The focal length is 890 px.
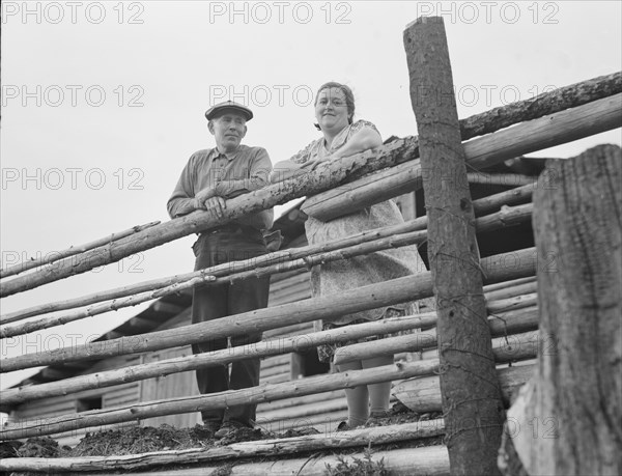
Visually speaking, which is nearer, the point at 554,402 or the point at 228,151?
the point at 554,402

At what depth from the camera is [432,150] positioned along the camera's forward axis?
3904 millimetres

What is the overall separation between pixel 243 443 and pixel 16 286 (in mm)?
2645

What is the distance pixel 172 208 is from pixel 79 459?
5.18ft

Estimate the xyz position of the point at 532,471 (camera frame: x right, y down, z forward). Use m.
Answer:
(0.62, 0.65, 2.49)

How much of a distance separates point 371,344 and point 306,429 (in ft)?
2.45

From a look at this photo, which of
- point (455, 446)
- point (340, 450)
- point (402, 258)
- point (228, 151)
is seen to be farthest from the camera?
point (228, 151)

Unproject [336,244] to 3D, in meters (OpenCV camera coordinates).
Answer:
(0.13, 0.03, 4.71)

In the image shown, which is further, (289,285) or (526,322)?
(289,285)

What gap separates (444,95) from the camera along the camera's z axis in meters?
4.02

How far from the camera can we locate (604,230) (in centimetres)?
249

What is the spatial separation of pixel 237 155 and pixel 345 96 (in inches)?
32.6

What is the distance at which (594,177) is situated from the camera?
254 centimetres

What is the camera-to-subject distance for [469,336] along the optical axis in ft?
11.6

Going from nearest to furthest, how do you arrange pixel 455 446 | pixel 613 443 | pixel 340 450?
pixel 613 443, pixel 455 446, pixel 340 450

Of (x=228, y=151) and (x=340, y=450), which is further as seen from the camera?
(x=228, y=151)

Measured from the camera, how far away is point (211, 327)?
15.7 ft

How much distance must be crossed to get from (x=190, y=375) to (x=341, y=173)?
24.7 ft

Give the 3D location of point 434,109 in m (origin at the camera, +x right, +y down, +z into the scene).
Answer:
(0.55, -0.57, 3.98)

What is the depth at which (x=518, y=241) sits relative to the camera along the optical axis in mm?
8031

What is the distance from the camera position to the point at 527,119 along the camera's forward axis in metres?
3.99

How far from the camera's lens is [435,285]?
12.1 feet

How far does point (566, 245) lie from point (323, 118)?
113 inches
